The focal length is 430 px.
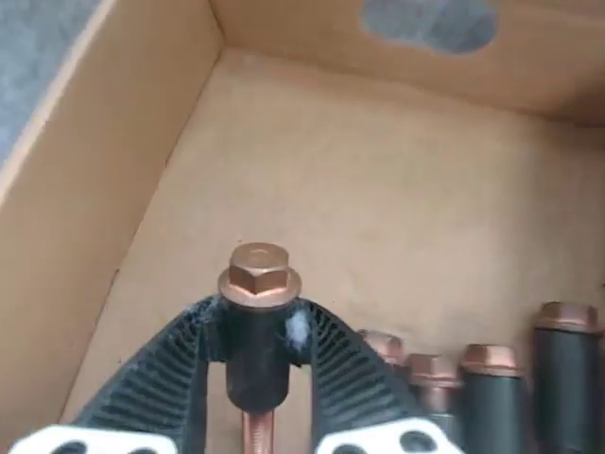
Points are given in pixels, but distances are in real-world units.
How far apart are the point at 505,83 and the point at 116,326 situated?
7.44 inches

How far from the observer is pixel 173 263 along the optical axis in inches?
7.12

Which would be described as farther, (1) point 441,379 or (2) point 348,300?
(2) point 348,300

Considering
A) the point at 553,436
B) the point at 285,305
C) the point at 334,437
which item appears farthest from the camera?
the point at 553,436

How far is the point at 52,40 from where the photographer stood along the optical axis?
0.23m

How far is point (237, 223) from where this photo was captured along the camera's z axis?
18.4 cm

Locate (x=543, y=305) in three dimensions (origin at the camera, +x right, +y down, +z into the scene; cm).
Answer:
(8.9, 3.0, 16.3)

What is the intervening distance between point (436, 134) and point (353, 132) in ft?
0.12

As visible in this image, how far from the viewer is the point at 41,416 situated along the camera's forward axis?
15.2cm

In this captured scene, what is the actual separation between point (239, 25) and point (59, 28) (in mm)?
116

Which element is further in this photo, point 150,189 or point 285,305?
point 150,189

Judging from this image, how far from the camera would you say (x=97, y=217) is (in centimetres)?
15.7

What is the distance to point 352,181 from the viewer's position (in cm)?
18.6

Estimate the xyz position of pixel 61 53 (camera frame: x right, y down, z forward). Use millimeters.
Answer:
(-134, -93, 230)

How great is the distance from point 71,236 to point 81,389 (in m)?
0.06

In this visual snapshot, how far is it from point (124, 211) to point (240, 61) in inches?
3.68

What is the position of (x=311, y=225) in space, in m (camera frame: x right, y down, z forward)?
(0.001, 0.000, 0.181)

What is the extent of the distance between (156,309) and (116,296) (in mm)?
18

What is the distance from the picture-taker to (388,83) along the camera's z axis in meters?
0.20

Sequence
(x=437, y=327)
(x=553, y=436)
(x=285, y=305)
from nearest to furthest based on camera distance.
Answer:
(x=285, y=305) < (x=553, y=436) < (x=437, y=327)

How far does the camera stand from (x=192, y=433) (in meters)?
0.08

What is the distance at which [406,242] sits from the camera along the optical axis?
0.17 m
